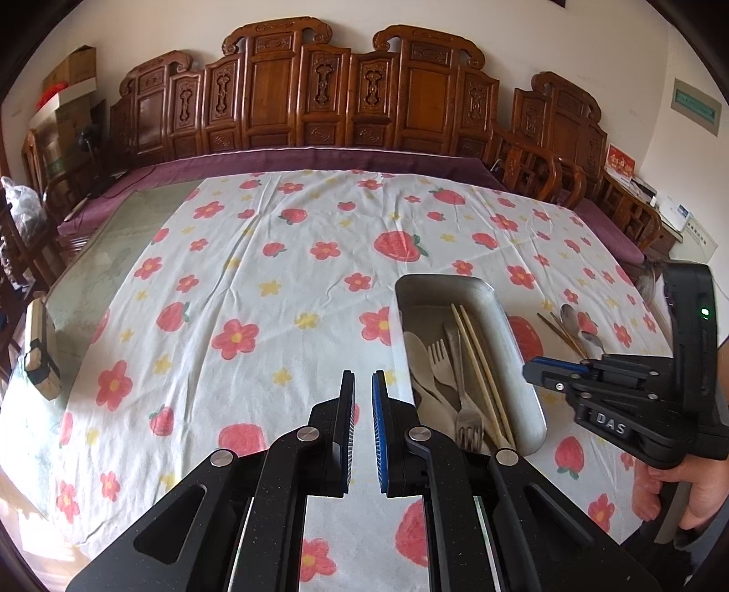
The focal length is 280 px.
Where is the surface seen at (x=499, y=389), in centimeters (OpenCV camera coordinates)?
(14.9, 8.8, 27.6)

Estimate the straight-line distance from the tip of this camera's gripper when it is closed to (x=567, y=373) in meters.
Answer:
0.150

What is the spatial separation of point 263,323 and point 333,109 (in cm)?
113.5

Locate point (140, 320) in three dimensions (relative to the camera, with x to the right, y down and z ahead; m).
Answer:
(-0.309, 0.015, 0.296)

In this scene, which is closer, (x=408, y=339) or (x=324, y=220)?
(x=408, y=339)

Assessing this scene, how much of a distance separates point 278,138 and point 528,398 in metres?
1.333

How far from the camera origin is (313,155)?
38.97 inches

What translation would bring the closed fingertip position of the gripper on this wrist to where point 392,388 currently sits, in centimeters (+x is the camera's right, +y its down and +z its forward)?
(2.8, 4.4, 14.4)

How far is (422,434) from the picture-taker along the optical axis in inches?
3.11

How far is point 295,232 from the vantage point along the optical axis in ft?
1.425

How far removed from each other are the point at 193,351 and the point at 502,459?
12.54 inches

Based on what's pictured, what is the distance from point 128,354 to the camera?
261mm

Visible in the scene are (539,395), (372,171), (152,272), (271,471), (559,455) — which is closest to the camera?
(271,471)

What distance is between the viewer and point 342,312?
0.334 metres

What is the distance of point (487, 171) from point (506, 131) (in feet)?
0.750

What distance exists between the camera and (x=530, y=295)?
38.5cm

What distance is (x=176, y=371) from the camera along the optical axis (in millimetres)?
258

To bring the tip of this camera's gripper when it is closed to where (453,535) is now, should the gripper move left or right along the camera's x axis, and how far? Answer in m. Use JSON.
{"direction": "right", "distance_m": 0.019}

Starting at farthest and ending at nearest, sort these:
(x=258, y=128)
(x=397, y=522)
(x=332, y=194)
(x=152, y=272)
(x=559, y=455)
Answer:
(x=258, y=128) > (x=332, y=194) > (x=152, y=272) > (x=559, y=455) > (x=397, y=522)

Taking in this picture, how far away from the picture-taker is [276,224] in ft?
1.471

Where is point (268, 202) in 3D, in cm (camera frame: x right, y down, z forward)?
(-18.7, -21.1, 49.9)

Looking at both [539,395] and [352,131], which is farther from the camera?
[352,131]

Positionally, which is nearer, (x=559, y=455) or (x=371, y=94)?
(x=559, y=455)

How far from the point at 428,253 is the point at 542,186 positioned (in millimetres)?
732

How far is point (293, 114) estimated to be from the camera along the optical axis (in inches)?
39.48

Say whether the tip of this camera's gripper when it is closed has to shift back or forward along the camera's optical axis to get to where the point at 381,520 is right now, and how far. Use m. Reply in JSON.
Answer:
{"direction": "forward", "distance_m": 0.058}

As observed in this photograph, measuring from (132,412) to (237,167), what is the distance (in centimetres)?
97.9
